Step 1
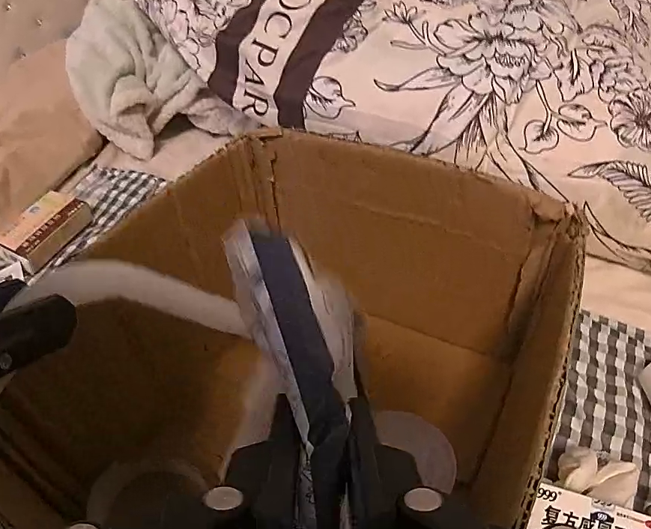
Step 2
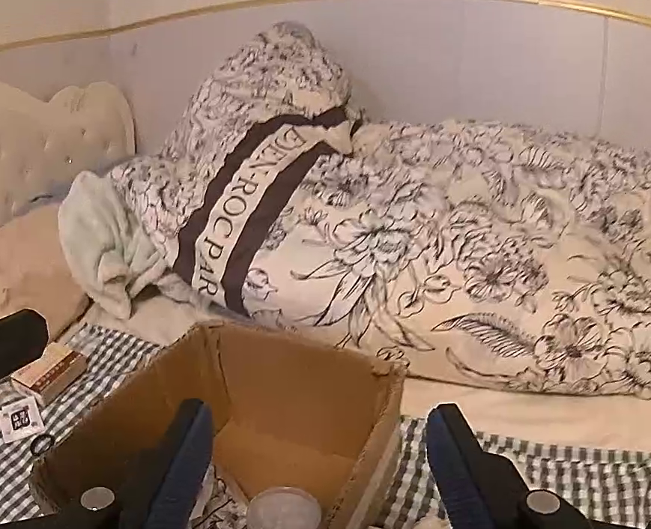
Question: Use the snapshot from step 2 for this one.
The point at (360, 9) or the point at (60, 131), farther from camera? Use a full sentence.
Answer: Looking at the point at (360, 9) and the point at (60, 131), the one further back is the point at (60, 131).

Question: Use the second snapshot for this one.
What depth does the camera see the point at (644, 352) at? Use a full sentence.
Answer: From the lens, the point at (644, 352) is about 49.4 centimetres away.

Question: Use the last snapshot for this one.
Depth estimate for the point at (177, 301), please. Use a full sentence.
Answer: The distance between the lens and the point at (177, 301) is 81.9 centimetres.

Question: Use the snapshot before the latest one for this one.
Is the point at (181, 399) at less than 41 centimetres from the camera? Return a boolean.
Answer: true

